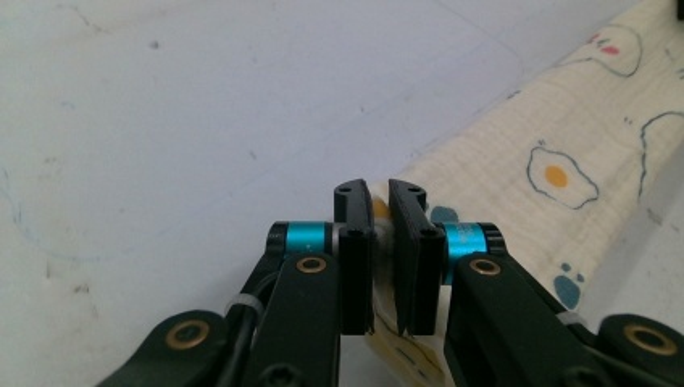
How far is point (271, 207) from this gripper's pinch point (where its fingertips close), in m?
0.057

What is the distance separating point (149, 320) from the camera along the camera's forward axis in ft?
0.406

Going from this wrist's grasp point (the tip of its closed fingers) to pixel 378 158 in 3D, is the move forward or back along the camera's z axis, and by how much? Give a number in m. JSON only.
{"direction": "forward", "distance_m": 0.062}

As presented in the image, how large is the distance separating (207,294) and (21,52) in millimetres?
179

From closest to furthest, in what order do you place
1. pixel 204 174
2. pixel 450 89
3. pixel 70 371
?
pixel 70 371, pixel 204 174, pixel 450 89

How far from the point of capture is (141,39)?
20.6 cm

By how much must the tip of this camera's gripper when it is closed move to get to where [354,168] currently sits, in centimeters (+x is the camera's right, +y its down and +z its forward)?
(-0.4, -2.0, 5.7)

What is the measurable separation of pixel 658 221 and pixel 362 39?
7.62 inches

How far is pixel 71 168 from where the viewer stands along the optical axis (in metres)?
0.154

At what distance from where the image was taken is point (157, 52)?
0.662 ft

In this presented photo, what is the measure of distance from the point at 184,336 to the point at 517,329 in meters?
0.052

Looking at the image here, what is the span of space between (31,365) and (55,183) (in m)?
0.074

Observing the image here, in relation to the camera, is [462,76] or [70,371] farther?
[462,76]

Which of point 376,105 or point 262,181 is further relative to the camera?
point 376,105

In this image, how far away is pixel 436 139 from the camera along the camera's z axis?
0.614ft

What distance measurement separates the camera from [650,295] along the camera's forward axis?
150 mm

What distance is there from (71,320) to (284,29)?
192 mm

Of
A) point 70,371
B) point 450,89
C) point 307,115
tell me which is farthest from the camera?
point 450,89

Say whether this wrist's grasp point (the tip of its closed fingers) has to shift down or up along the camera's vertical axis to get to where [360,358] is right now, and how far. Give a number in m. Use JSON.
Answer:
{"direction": "down", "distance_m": 0.051}

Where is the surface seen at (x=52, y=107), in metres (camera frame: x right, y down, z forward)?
(-0.143, -0.043, 0.171)

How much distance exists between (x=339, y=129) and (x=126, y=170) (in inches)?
4.00

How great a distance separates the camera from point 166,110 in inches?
7.01

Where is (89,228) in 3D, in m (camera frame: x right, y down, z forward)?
(-0.102, 0.014, 0.140)

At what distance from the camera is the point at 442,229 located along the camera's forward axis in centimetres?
8.2

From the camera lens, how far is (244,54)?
0.209 meters

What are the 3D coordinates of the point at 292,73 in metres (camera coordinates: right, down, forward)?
(-0.029, -0.070, 0.204)

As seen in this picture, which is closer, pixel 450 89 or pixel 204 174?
pixel 204 174
